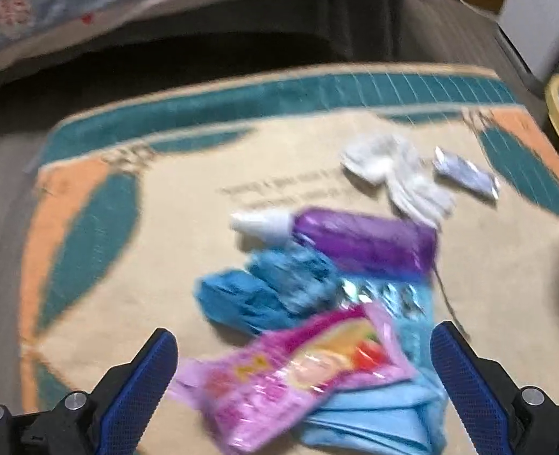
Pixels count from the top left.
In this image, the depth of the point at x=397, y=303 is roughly 19 centimeters.
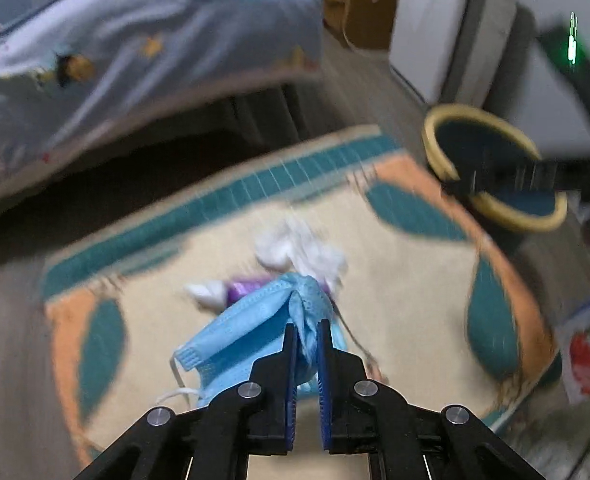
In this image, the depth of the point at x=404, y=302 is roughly 26 centimeters.
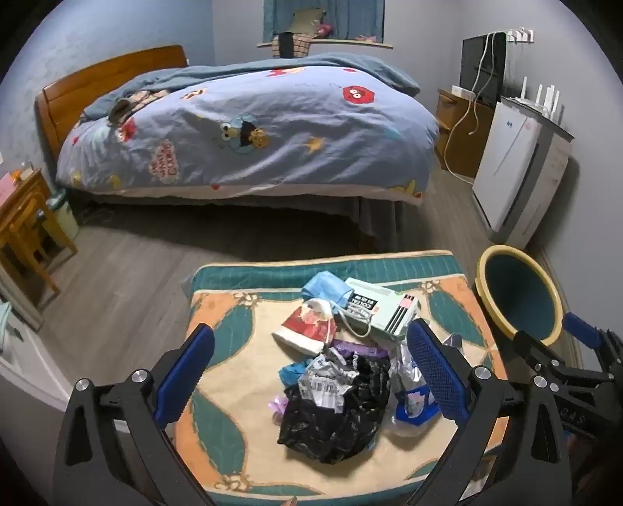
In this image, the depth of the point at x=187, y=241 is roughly 81 centimeters.
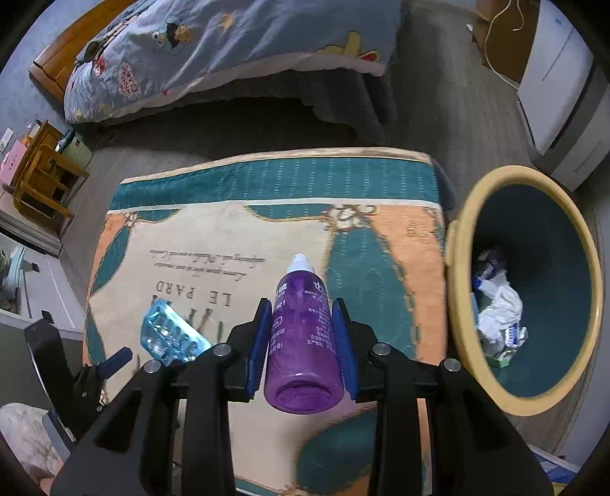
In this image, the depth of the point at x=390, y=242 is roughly 20 centimeters.
